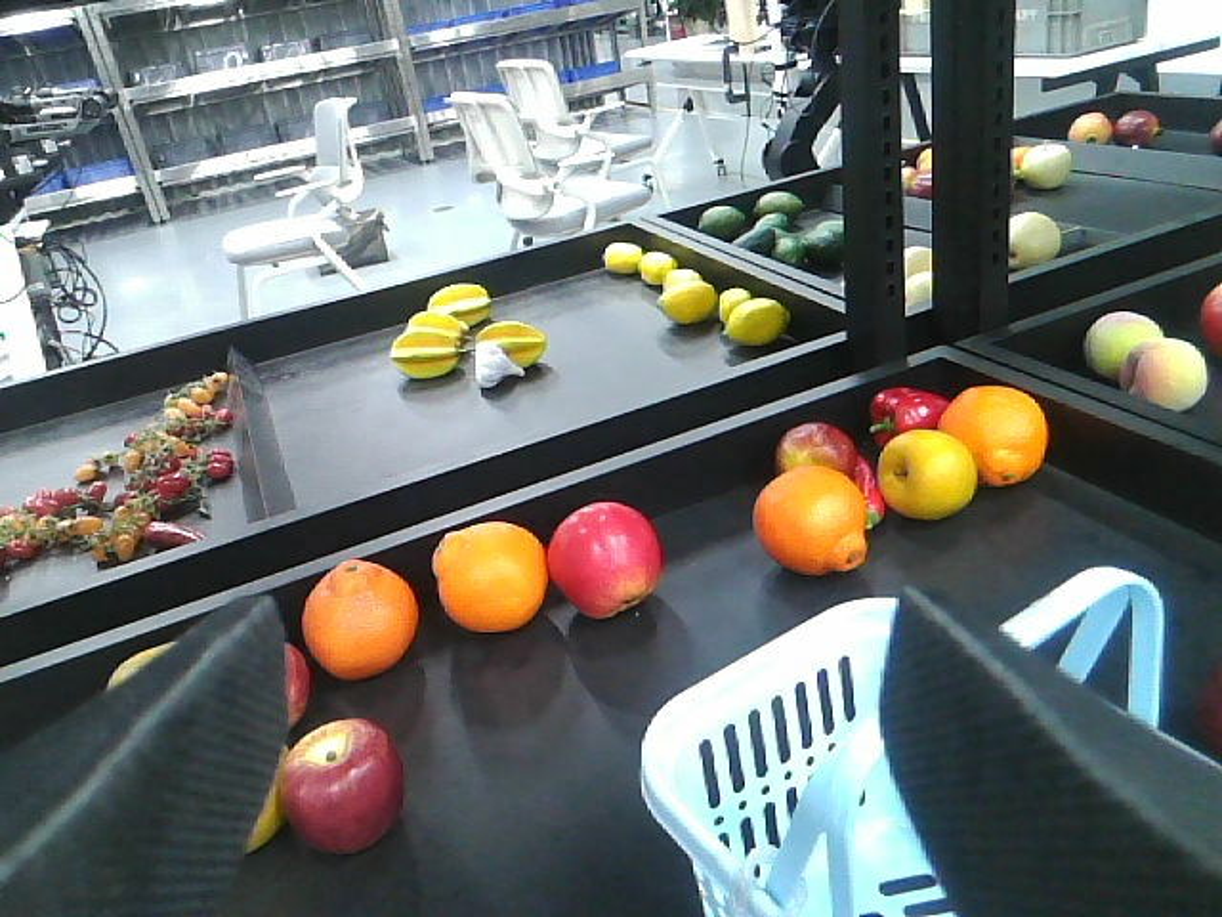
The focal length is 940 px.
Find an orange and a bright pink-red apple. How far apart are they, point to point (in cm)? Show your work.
Orange: pixel (363, 612), depth ≈ 74.2 cm
Bright pink-red apple: pixel (604, 553), depth ≈ 75.4 cm
Difference across the image ≈ 19.3 cm
Depth difference = 75.4 − 74.2 = 1.2 cm
Distance = √(difference across the image² + depth difference²) = √(19.3² + 1.2²) = 19.3 cm
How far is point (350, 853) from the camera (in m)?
0.615
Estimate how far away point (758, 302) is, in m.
1.245
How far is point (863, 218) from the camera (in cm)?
95.5
